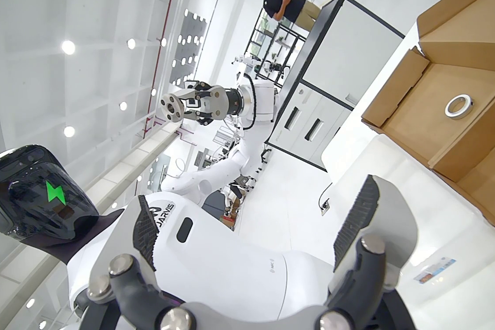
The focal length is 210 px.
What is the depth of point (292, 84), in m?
1.01
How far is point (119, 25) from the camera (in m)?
4.62
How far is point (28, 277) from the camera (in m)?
3.77
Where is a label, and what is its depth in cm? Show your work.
Location: (433, 270)
Endpoints: (417, 281), (449, 258)
Size in the image = sqrt((449 - 417)^2 + (281 - 258)^2) = 39 px
Actual size: about 6.7 cm
Depth = focal length * actual size / size in the image = 210 * 6.7 / 39 = 36.1 cm
